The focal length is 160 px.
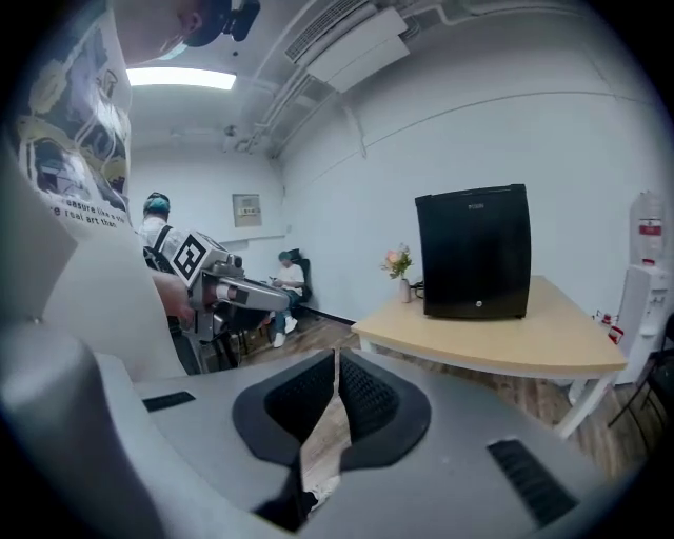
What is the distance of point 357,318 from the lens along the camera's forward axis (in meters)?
2.03

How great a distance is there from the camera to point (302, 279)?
249.7 cm

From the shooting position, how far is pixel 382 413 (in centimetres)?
6.1

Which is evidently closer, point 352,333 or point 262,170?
point 352,333

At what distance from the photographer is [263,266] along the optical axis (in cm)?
253.5

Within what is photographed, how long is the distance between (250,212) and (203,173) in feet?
3.21

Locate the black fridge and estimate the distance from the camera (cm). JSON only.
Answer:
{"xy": [474, 253], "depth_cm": 44.4}

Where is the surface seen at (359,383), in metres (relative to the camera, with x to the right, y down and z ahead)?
(0.013, 0.065, 0.080)

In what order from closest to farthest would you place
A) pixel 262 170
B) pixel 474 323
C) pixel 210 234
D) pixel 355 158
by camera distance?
pixel 474 323, pixel 355 158, pixel 210 234, pixel 262 170

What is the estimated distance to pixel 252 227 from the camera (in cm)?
237.0

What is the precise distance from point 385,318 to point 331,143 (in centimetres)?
213.6

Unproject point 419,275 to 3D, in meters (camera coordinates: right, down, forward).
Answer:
(0.754, 0.042, 1.362)

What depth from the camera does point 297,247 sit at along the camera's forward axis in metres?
2.64

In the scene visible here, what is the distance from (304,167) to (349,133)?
0.89m

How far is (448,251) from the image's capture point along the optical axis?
1.630 feet

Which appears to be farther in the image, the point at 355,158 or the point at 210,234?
the point at 210,234

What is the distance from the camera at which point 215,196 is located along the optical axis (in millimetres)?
1936

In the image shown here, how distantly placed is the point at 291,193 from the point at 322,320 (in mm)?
2169
